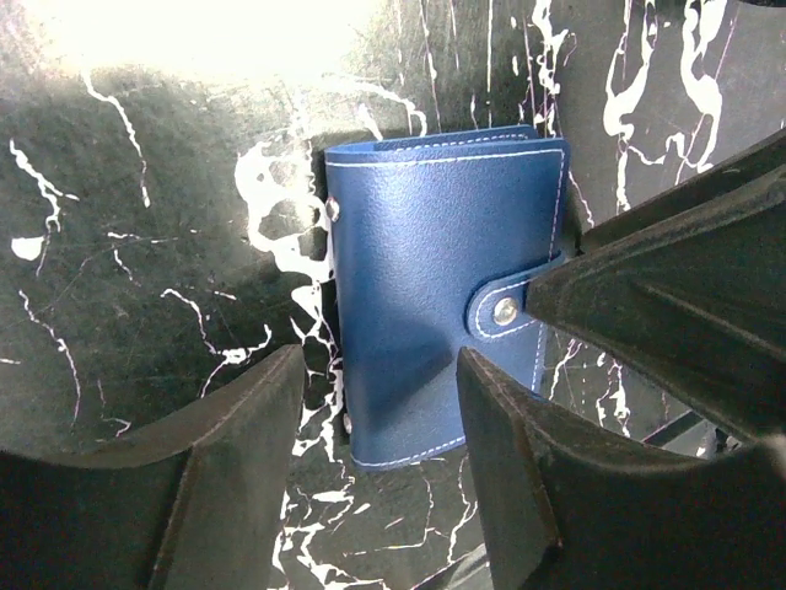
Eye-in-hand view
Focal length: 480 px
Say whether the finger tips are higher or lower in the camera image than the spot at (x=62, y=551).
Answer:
higher
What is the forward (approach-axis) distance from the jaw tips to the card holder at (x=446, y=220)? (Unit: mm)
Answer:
23 mm
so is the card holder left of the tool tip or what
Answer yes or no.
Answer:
no
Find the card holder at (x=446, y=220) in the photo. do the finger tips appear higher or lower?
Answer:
lower
